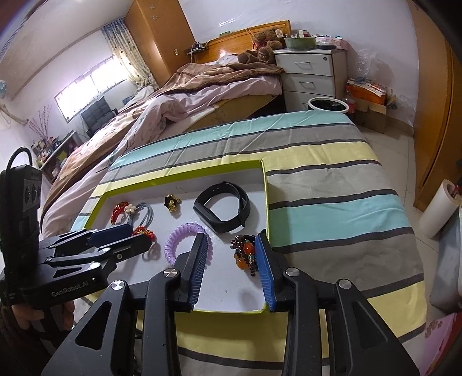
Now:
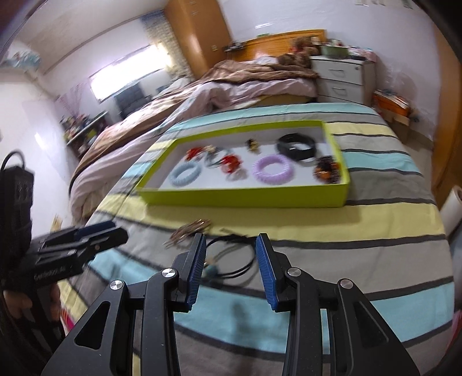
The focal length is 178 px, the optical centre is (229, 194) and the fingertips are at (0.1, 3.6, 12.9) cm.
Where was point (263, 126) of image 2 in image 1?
[187, 174]
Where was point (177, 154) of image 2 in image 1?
[107, 208]
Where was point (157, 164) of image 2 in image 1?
[91, 219]
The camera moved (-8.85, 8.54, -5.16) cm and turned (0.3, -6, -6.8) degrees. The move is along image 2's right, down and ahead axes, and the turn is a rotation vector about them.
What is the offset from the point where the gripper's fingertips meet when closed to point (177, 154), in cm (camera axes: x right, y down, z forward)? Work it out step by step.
Same point in image 1: (107, 208)
Lens distortion: too large to triangulate
Depth by eye ≈ 34.1 cm
Right of the camera ≈ -10.5 cm
Down from the camera ≈ -8.0 cm
From the fingertips = (right, down, depth) − fingertips = (-10.5, -8.0, 34.1) − (0.1, 3.6, 12.9) = (-10.6, -11.6, 21.2) cm
Would closing now pinch that exact spot? no
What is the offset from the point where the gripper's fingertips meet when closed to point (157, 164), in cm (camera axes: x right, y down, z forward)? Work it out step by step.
Same point in image 1: (91, 219)
Lens distortion: too large to triangulate
Depth by eye ≈ 29.4 cm
Right of the camera ≈ -12.8 cm
Down from the camera ≈ -5.3 cm
From the fingertips = (right, down, depth) − fingertips = (-12.8, -5.3, 29.4) − (0.1, 3.6, 12.9) = (-12.9, -8.9, 16.5) cm
Would closing now pinch that exact spot? no
